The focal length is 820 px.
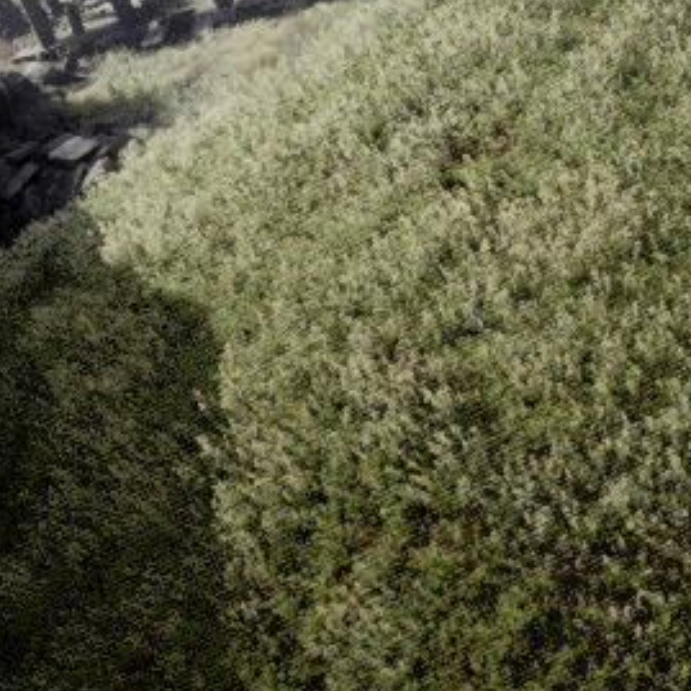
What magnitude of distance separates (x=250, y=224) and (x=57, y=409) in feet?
5.31

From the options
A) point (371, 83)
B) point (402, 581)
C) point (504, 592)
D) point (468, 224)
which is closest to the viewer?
point (504, 592)

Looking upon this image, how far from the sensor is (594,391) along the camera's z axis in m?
3.59

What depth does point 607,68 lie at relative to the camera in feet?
16.3

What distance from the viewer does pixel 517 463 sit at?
3.43 metres

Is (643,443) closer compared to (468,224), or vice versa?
(643,443)

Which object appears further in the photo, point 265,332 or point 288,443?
point 265,332

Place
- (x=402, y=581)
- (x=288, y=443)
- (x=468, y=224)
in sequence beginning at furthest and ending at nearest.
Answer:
1. (x=468, y=224)
2. (x=288, y=443)
3. (x=402, y=581)

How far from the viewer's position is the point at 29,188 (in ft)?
42.1

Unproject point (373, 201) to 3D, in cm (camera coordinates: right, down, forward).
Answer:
(17, -87, 481)

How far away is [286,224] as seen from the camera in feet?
16.7

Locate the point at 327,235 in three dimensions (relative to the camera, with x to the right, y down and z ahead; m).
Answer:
(-0.11, -0.68, 4.89)

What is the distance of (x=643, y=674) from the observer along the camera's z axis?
2.99 metres

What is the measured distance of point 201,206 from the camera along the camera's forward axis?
551 centimetres

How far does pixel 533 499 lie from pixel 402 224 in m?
1.81

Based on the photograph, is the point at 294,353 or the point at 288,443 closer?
the point at 288,443

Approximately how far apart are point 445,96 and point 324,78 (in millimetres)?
1255

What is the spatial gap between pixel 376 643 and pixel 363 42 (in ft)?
14.9

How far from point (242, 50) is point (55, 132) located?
410 centimetres

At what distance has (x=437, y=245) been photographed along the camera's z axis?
172 inches

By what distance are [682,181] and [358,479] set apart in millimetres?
2215

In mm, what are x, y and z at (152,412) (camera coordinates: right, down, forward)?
(-1083, 357, 4703)

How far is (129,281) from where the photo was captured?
5.52 m
